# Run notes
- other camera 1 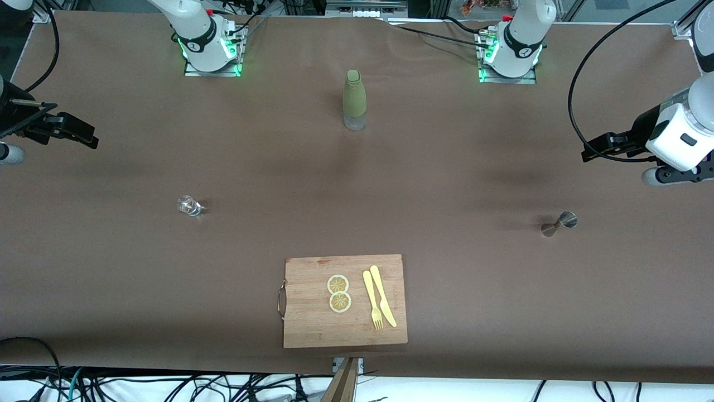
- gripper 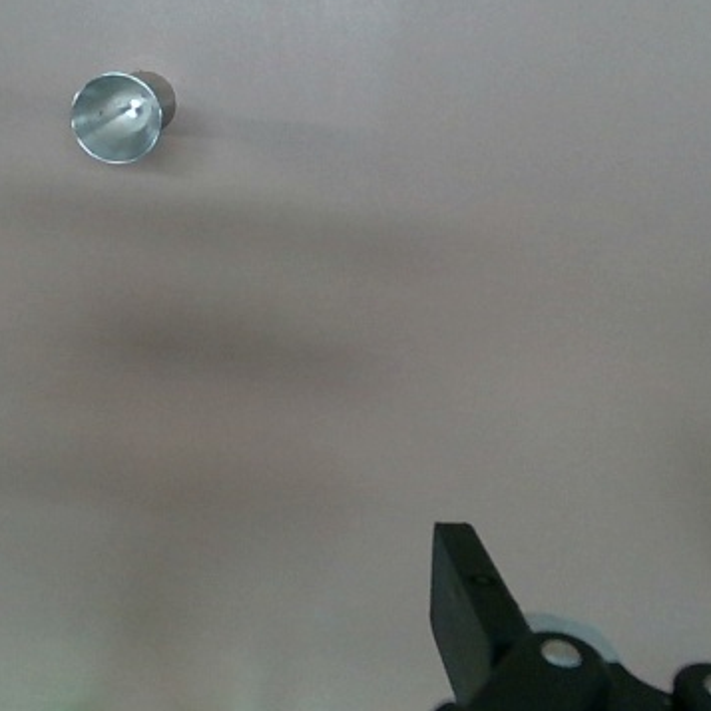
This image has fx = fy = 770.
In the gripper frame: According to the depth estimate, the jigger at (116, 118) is 40.9 cm from the camera.
